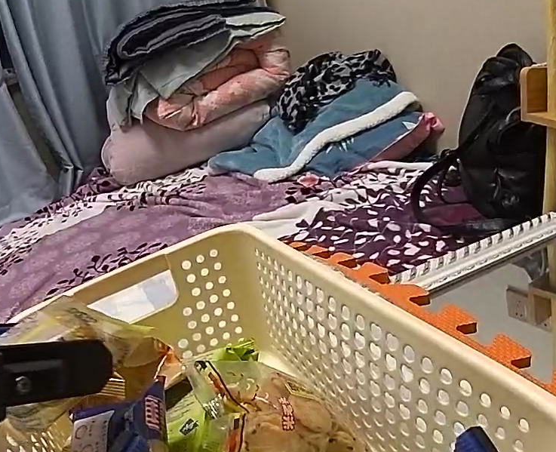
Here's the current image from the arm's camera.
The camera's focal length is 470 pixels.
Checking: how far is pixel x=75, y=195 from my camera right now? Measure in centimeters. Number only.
145.2
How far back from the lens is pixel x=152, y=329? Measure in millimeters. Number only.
314
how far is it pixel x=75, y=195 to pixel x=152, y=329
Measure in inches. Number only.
50.9
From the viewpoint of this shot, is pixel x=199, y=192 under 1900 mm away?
Yes.
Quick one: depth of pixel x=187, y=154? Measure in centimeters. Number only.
138.9
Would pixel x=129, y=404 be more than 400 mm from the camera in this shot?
No.
